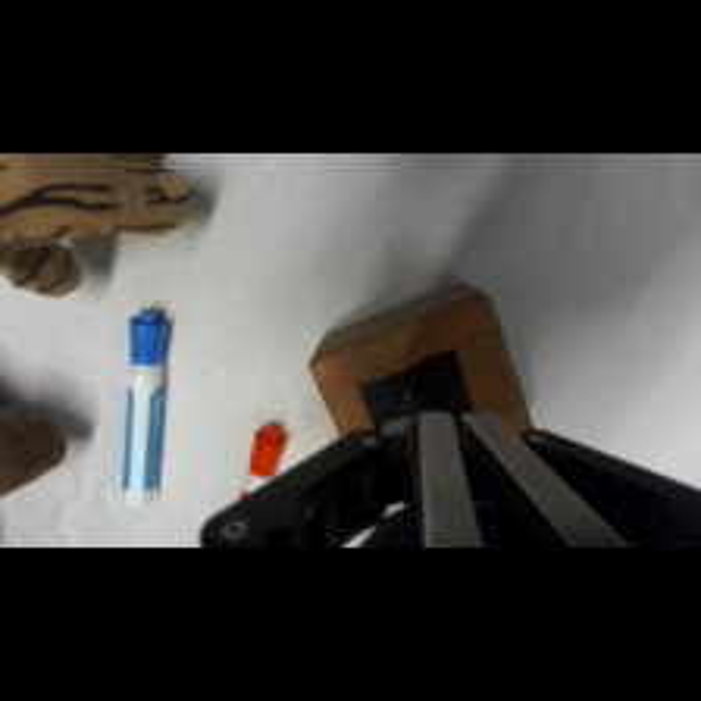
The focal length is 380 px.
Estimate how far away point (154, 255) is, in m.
0.203
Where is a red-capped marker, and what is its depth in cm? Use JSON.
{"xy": [267, 455], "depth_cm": 21.5}
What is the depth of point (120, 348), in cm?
21.8
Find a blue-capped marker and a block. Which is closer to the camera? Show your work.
Blue-capped marker: pixel (145, 405), depth ≈ 21.3 cm
Block: pixel (420, 364), depth ≈ 17.0 cm
Compare the depths: 17.0 < 21.3
Closer to the camera: block
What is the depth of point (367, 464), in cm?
10.7
